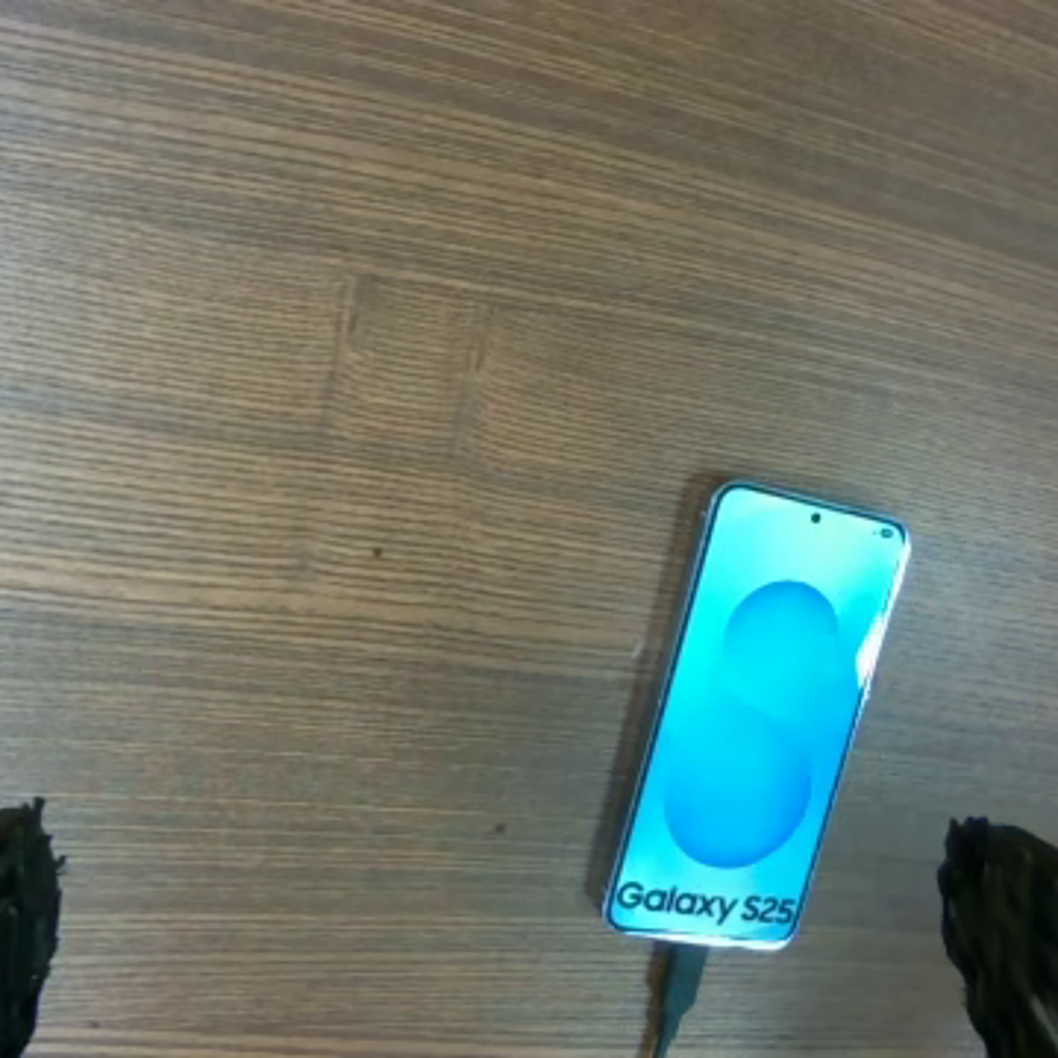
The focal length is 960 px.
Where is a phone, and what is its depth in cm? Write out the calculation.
Position in the image: (800, 562)
Opposite edges: (698, 943), (817, 500)
Size in the image = √((817 − 698)² + (943 − 500)²) = 459 px
Real size ≈ 14.7 cm
Distance = focal length × real size / size in the image = 960 × 14.7 / 459 = 30.7 cm
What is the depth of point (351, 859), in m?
0.28
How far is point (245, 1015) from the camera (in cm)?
27.9
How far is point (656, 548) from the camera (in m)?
0.29
